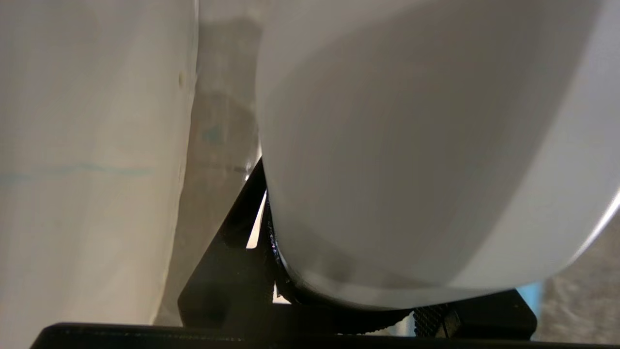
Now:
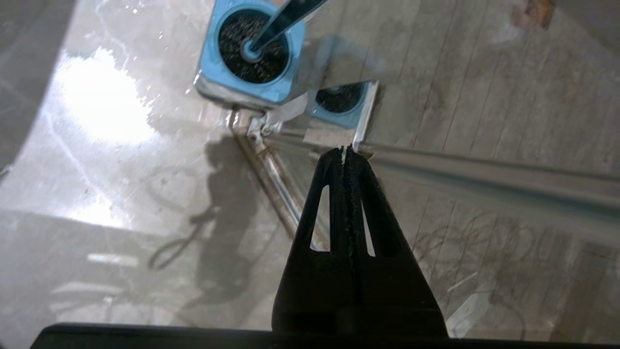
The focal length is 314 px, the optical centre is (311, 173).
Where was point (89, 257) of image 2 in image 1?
out of view
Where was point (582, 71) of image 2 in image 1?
out of view
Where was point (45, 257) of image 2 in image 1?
out of view
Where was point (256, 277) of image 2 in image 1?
out of view
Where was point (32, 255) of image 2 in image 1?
out of view
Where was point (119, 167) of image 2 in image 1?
out of view
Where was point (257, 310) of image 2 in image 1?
out of view
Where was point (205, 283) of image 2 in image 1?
out of view
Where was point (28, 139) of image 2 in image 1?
out of view
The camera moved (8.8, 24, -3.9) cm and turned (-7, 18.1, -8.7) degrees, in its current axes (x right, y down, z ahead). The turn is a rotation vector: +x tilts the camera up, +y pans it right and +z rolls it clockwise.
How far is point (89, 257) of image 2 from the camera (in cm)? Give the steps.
In image 1: out of view, so can't triangulate
Estimated depth ≈ 44.3 cm
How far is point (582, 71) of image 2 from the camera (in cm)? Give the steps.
In image 1: out of view, so can't triangulate
Estimated depth ≈ 82.4 cm
